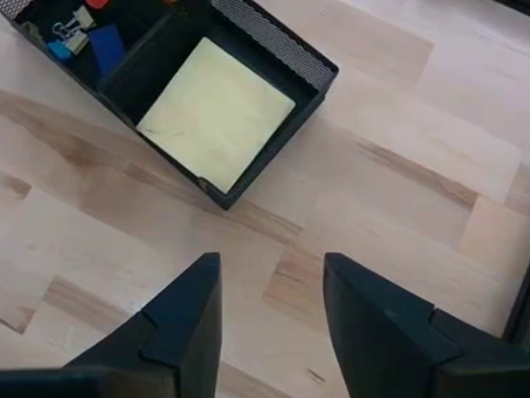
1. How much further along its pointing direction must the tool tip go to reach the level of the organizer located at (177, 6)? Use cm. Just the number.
20.4
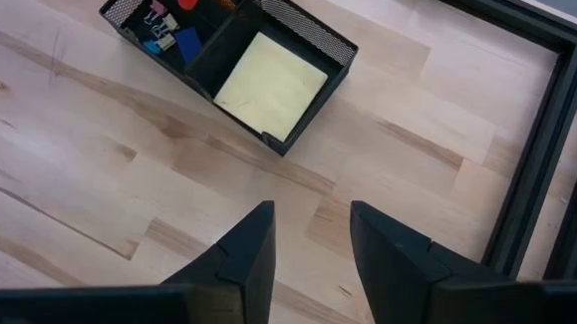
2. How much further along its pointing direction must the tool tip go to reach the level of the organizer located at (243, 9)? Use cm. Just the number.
21.0
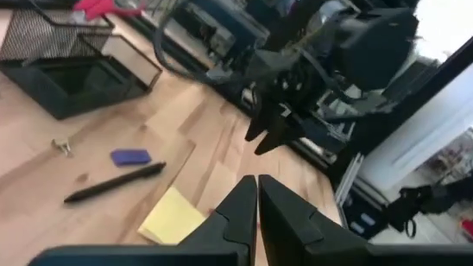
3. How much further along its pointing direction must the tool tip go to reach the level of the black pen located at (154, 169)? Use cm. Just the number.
24.1
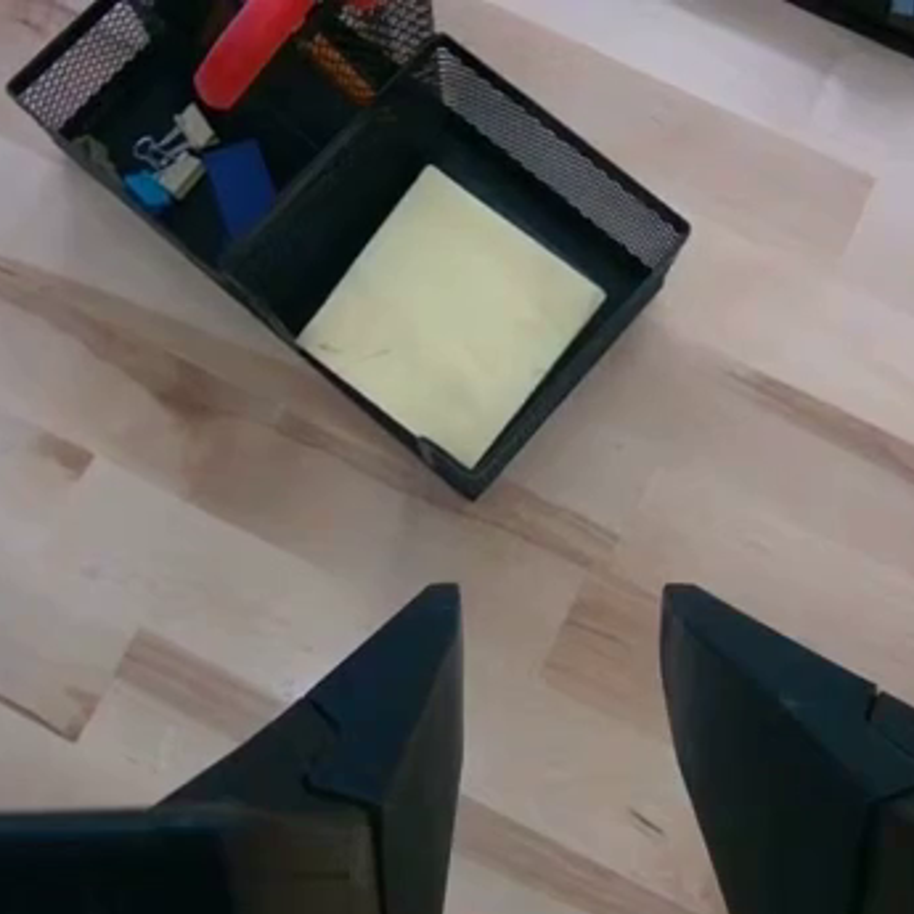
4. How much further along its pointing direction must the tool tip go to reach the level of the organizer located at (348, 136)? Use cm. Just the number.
19.7
